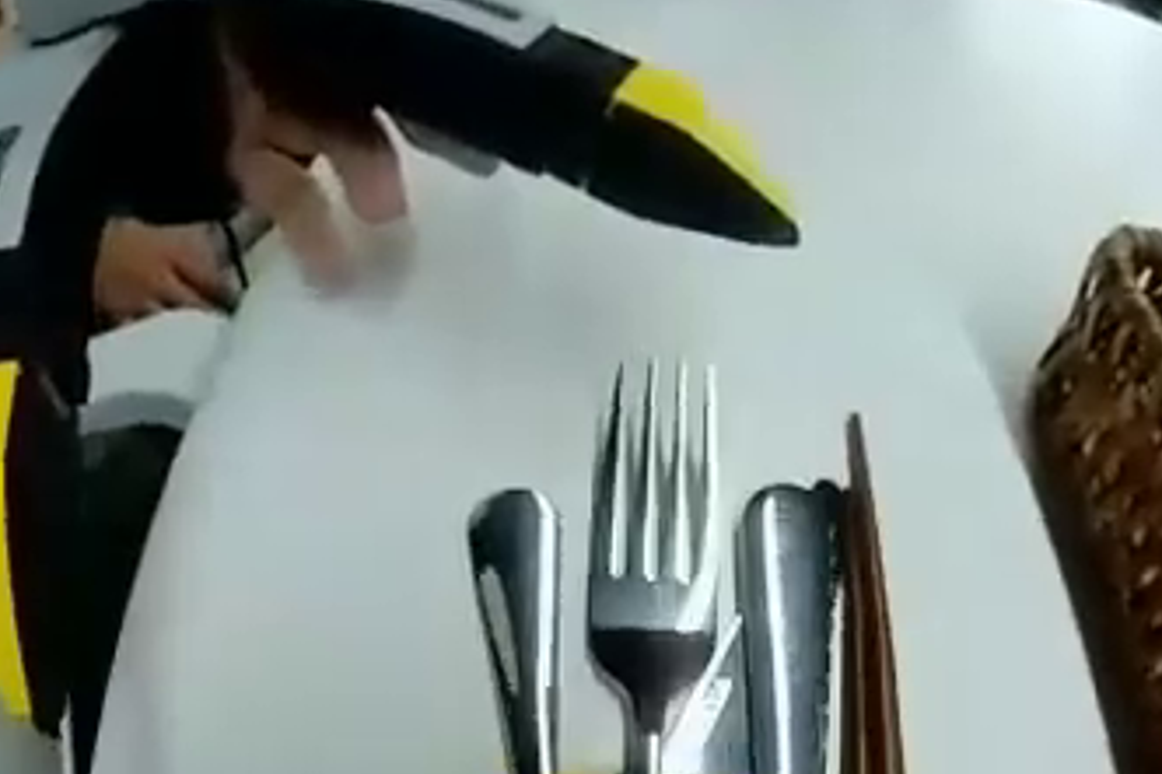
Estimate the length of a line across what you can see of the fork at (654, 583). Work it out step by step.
True span ≈ 2.4 cm
Opposite edges: (589, 583), (715, 583)
Span in the image = 715 − 589 = 126 px
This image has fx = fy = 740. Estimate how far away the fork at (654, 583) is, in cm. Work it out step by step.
Distance from the camera = focal length × true span / span in the image = 740 × 2.4 / 126 = 14.1 cm
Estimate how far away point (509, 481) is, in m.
0.155
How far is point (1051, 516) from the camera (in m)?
0.158
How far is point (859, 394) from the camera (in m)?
0.175
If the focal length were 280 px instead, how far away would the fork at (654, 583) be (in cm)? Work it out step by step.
Distance from the camera = focal length × true span / span in the image = 280 × 2.4 / 126 = 5.3 cm
